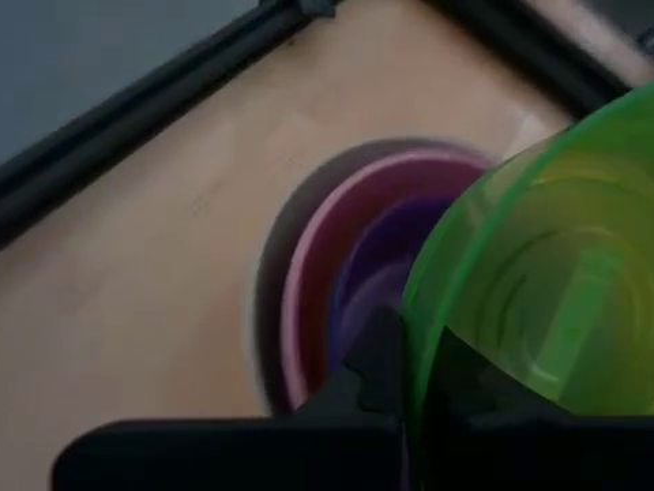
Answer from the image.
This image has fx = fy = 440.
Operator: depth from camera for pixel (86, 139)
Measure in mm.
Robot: Roughly 198 mm.
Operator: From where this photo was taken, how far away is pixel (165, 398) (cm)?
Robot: 17.7 cm, roughly.
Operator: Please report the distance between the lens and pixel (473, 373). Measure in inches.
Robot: 2.7 in.
